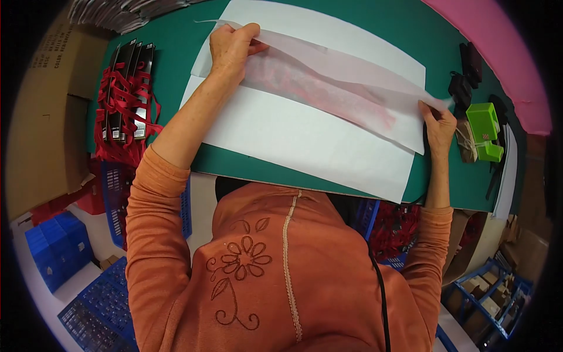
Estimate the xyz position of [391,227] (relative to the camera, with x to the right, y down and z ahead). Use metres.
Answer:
(0.543, 0.249, 0.755)

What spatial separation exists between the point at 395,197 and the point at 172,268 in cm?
37.5

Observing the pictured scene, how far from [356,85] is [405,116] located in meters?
0.115

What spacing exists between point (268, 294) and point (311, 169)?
202mm

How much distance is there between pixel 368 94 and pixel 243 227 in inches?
11.47

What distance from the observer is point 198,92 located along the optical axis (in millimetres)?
187

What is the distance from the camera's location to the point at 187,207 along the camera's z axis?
42.83 inches

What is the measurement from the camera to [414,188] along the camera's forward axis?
299 millimetres

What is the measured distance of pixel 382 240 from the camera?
2.478ft

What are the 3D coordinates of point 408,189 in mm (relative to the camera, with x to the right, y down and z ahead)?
(253, 25, 299)

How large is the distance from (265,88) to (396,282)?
13.84 inches

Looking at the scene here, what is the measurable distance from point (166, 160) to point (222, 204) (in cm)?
21.5

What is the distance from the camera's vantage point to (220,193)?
0.500 metres

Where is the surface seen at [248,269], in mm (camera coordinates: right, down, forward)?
(-36, 95, 165)

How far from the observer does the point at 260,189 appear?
39.0cm

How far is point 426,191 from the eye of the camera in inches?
12.01

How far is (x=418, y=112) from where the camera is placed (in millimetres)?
266

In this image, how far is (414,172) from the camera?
29.4 centimetres
